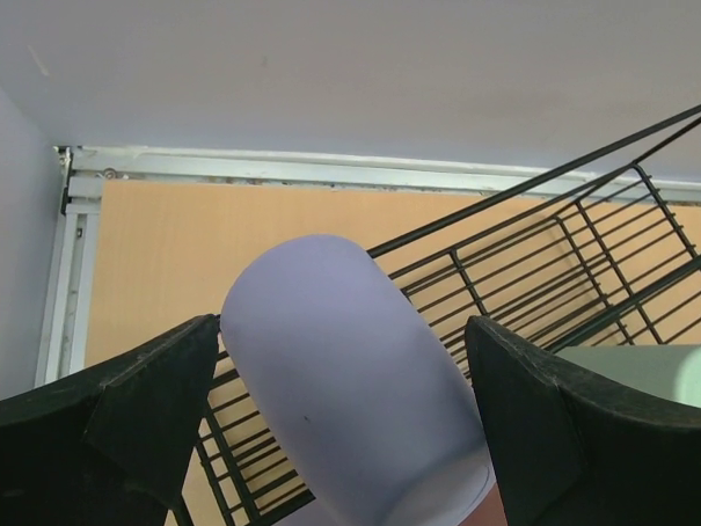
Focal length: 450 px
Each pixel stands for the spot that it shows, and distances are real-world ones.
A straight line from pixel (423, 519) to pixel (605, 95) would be 44.0 cm long.
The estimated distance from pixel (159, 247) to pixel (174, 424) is 35.9 cm.
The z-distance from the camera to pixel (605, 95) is 42.8 cm.
